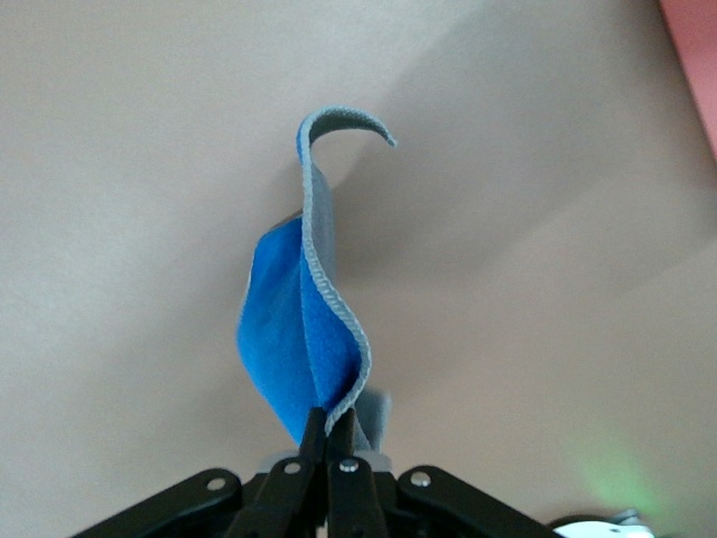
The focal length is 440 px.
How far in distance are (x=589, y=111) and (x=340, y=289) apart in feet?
0.875

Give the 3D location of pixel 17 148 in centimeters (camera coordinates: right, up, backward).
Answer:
(-28.9, 10.3, -36.2)

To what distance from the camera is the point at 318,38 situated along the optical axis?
0.335 meters

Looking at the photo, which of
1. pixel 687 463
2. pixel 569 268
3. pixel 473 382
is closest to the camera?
pixel 569 268

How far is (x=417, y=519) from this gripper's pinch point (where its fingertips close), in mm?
64

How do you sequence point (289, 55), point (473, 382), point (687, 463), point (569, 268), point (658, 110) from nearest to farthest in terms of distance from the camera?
point (289, 55), point (658, 110), point (569, 268), point (473, 382), point (687, 463)

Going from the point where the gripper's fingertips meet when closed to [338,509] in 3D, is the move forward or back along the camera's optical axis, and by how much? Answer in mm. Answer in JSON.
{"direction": "back", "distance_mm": 70}

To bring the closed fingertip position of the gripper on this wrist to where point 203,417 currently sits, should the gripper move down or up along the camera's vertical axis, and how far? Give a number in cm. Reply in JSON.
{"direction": "down", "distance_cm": 10.1}

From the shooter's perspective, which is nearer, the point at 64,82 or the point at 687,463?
the point at 64,82

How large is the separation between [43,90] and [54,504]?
480 mm

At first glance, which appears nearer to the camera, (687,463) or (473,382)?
(473,382)

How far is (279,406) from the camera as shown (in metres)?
0.183

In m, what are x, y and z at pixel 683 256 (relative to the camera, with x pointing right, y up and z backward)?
(0.311, 0.014, -0.413)

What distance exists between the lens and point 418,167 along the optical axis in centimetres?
37.5

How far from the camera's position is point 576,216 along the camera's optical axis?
0.396 m

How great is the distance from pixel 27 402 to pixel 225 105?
15.27 inches

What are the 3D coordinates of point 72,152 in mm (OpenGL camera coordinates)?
(-245, 100, -364)

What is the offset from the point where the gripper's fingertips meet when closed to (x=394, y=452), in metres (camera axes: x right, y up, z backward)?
(0.050, -0.150, -0.336)

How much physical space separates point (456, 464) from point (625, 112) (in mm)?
407

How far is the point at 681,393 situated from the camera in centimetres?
47.7

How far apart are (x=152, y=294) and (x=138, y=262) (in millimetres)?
33

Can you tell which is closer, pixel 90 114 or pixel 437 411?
pixel 90 114

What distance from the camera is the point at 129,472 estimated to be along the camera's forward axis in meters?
0.504

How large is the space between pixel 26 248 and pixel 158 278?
12.0 centimetres

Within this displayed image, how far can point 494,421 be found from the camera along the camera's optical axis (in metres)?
0.486

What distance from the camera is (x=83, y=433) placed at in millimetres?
480

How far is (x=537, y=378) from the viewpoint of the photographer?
0.464m
